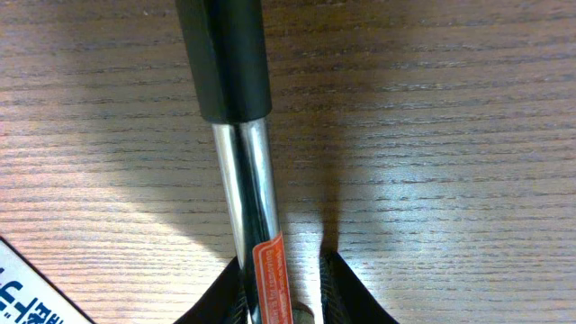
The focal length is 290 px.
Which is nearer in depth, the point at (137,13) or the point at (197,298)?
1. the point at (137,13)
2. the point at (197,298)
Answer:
1
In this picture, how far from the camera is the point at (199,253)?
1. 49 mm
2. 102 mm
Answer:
2
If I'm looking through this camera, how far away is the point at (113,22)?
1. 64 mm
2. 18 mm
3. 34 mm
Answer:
1
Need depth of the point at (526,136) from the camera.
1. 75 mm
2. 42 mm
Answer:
1
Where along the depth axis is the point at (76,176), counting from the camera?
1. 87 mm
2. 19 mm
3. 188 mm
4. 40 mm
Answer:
1
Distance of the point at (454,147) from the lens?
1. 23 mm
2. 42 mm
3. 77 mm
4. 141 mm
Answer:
3
